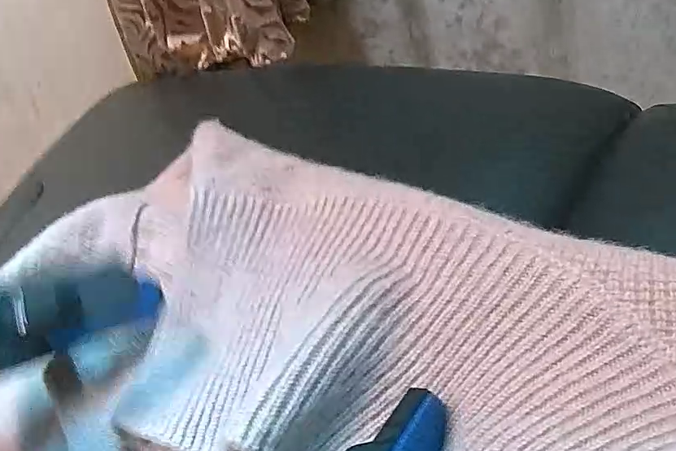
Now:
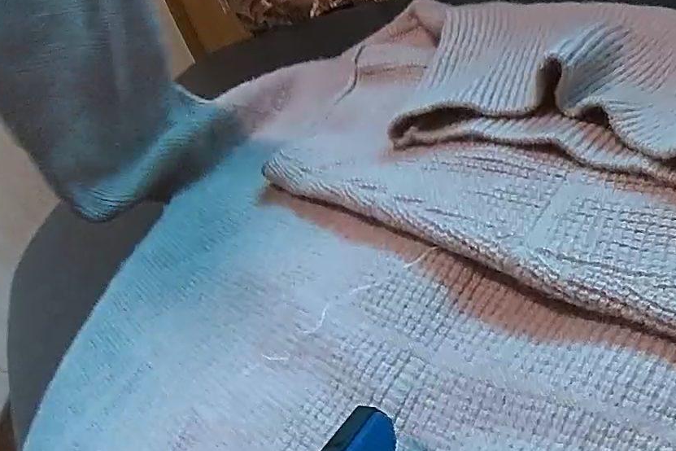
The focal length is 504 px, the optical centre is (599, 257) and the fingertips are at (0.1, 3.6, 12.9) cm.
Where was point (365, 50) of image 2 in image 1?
[144, 212]
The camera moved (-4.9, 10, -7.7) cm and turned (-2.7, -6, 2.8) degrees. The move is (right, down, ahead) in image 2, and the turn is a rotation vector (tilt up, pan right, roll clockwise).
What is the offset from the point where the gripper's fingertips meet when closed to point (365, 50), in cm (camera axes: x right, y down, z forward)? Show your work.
Same point in image 1: (144, 212)
Lens distortion: too large to triangulate
Depth by eye ≈ 25.1 cm
Right of the camera ≈ -13.6 cm
Down from the camera ≈ -12.0 cm
Offset = (right, down, depth) - fingertips = (-13.6, -12.0, 25.1) - (0.1, 3.6, 12.9) = (-13.7, -15.6, 12.2) cm
Between the fingers? no
